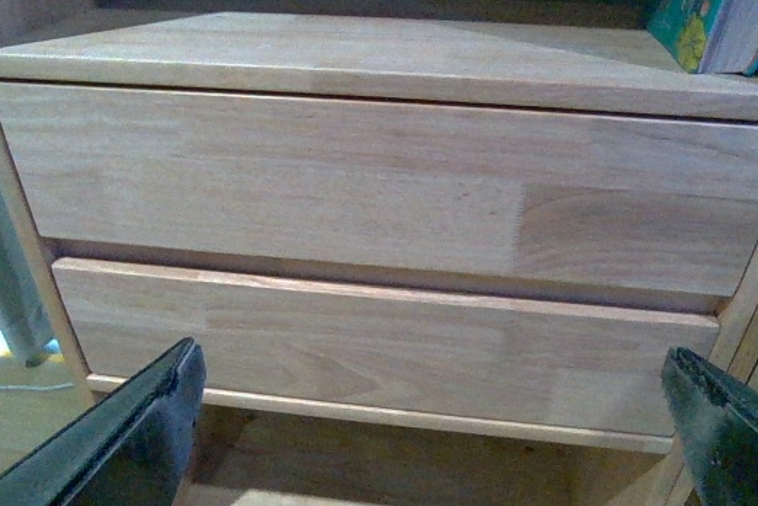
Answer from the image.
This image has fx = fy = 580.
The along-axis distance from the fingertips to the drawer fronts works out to 29.4 cm.
